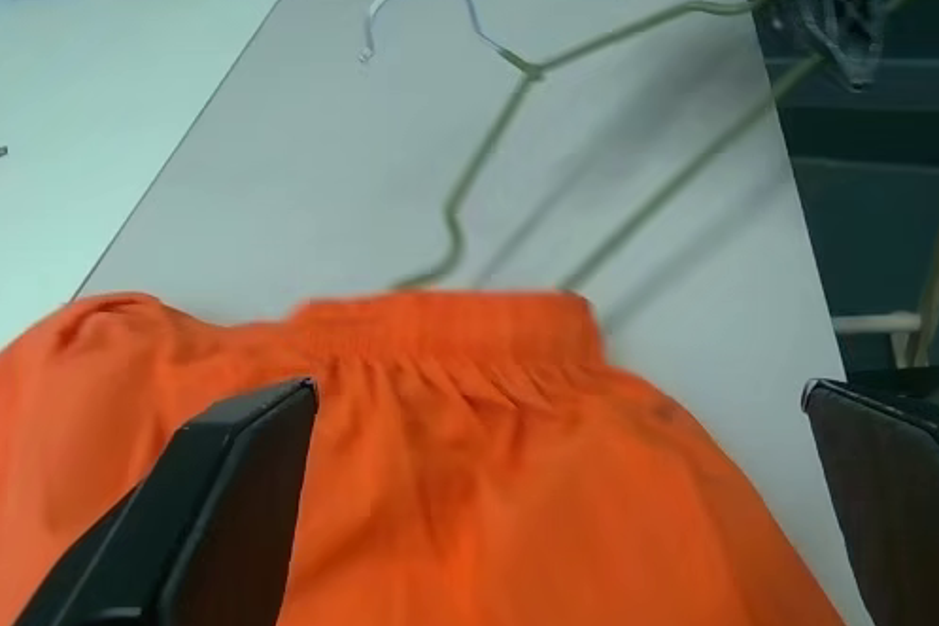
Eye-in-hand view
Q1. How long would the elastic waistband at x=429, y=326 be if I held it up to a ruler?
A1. About 12.3 centimeters

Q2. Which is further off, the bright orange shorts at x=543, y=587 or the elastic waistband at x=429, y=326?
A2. The elastic waistband

